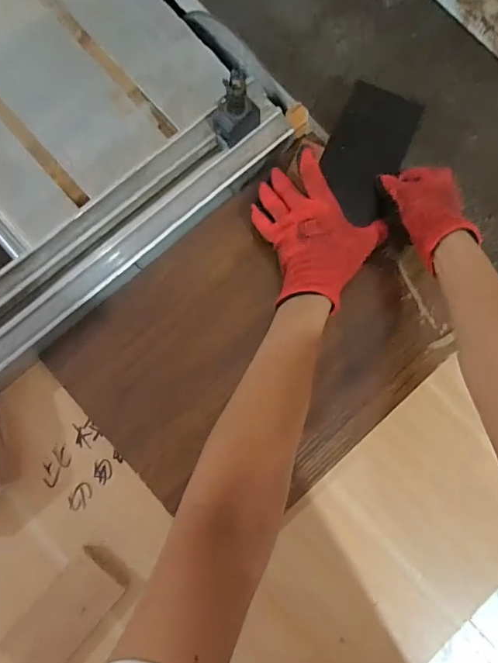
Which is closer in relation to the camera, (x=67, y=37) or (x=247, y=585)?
(x=247, y=585)

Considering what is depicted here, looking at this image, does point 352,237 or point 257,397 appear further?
point 352,237

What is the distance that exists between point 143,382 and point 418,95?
0.533 metres

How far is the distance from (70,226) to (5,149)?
0.613 feet

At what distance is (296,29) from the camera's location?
648mm

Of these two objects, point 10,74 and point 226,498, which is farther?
point 10,74

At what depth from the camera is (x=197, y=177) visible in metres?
0.541

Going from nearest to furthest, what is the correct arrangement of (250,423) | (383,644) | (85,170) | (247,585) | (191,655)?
(191,655) < (247,585) < (250,423) < (383,644) < (85,170)

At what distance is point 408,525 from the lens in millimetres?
492

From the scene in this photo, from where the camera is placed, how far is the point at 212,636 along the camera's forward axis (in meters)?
0.269

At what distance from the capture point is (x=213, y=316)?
53.1 cm

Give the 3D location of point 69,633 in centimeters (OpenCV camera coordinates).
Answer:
(-19.4, 32.8, 47.3)

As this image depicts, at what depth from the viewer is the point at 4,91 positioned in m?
0.615

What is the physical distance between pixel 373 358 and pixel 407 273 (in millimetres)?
115

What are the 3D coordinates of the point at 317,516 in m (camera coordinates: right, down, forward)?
(0.080, 0.216, 0.504)

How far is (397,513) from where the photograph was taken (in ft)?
1.622

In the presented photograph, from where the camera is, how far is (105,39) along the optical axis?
0.640 meters

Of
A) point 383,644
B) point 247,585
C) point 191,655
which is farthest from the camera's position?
point 383,644

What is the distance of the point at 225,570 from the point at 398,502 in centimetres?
27.5

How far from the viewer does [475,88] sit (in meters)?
0.633

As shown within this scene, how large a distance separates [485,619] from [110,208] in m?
0.642

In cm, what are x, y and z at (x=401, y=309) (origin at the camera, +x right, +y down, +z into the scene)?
(18.6, -2.5, 54.0)

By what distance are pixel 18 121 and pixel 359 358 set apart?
0.534m
